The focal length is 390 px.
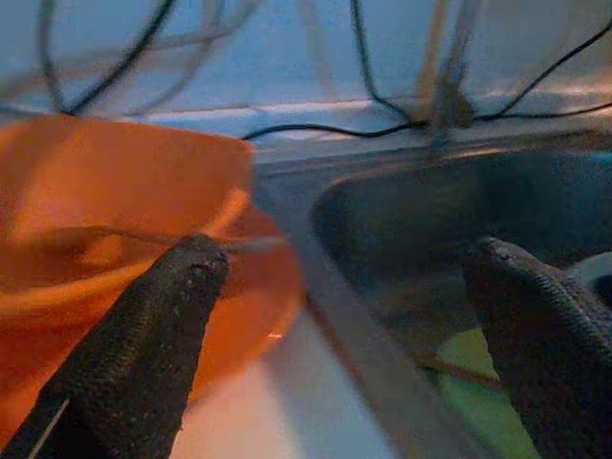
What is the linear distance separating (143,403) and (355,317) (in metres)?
0.164

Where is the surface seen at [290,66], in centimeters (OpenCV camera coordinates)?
(-1.7, -16.7, 38.5)

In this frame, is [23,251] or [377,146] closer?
[23,251]

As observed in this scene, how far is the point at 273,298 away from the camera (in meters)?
0.211

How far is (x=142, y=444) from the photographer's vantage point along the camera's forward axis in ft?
0.212

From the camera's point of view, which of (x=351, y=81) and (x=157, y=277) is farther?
(x=351, y=81)

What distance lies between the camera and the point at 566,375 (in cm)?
6.6

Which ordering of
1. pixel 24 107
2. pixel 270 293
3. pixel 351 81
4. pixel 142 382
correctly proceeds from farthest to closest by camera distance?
pixel 351 81 → pixel 24 107 → pixel 270 293 → pixel 142 382

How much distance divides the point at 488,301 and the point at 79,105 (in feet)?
0.985

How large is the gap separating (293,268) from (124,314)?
0.167m

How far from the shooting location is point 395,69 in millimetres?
430

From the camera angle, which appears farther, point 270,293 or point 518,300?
point 270,293

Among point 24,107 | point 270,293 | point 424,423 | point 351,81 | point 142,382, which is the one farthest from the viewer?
point 351,81

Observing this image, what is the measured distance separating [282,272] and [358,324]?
0.053 m

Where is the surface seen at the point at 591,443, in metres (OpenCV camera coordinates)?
(0.046, 0.034, 0.062)

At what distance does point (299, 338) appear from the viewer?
0.665 feet

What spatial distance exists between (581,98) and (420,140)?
339 mm

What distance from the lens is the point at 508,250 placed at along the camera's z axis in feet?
0.285

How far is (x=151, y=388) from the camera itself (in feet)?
0.214

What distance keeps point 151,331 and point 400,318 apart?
40.8 cm

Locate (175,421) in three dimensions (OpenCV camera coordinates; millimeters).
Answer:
(-26, 37, 76)

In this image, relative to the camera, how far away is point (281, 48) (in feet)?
1.214

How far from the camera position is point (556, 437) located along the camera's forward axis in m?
0.069
